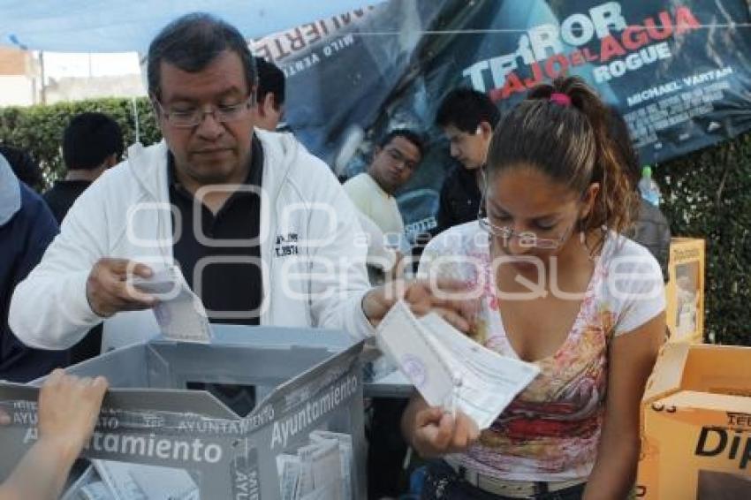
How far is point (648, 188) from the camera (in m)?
4.68
